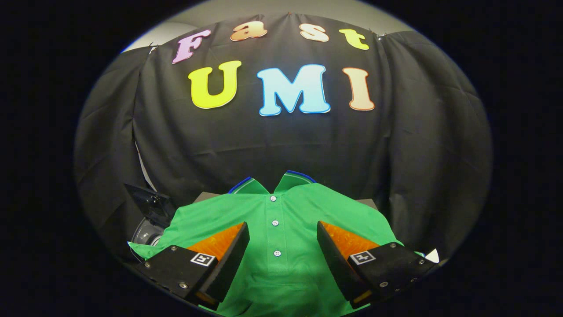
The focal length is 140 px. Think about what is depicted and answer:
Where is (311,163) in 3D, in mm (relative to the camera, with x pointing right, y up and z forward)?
(138, 7, 758)

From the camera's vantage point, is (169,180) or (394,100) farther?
(169,180)

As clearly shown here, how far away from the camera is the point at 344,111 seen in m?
0.634

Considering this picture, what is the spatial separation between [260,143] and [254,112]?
189 mm

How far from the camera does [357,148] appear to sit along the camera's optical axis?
70.2 cm

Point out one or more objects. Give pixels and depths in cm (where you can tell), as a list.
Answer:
- small white scrap (432, 255)
- black cloth wall (281, 145): 73.1 cm
- green polo shirt (281, 211)

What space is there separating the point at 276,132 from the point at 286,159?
169mm

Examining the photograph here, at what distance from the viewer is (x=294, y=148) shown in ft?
2.408

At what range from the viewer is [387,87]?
0.525 metres

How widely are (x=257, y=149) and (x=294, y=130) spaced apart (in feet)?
0.714

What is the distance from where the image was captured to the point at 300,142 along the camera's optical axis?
0.719 meters

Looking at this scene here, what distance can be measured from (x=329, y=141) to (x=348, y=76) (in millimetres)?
419

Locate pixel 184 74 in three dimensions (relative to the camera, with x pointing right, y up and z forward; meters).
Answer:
(-0.612, 0.618, 0.524)

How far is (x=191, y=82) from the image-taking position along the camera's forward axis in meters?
0.563

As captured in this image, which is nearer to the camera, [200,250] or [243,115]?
[200,250]

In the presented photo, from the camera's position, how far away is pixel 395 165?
2.034 ft

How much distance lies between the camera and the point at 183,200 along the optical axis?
2.585ft
